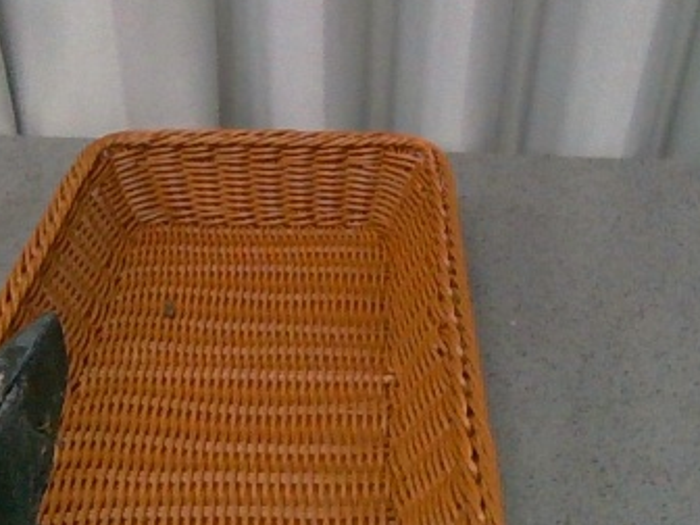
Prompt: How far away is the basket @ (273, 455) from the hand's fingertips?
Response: Estimated at 335 mm.

